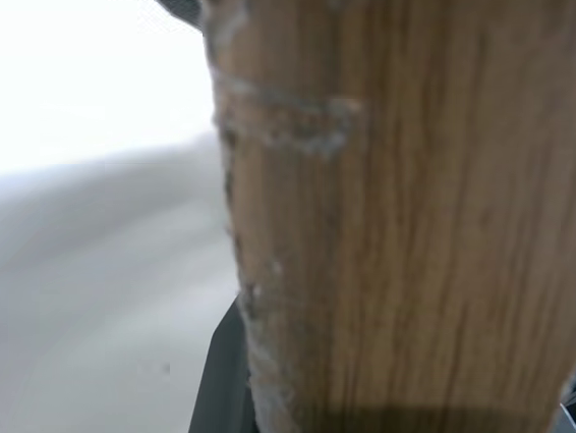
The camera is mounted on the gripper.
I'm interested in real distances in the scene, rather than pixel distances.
Q1. how far away is the point at (223, 350) from the point at (495, 177)
A1. 5.0 cm

Q2. Taking depth into account, what's the distance between the point at (297, 22) and the point at (225, 384)?
A2. 5.3 cm

Q3. Depth of the point at (223, 350) from the viewer?
A3. 6.9 cm

Q4. Determine whether the point at (225, 384) is positioned at a distance of less than 11 cm from the camera.
A4. Yes

Q5. What's the range from the camera to the point at (436, 177)?
A5. 4.3 cm

Q6. distance camera the point at (297, 22)
A6. 4.0 cm

Q7. Compute the depth of the point at (305, 329) in camera coordinates.
A7. 5.2 cm

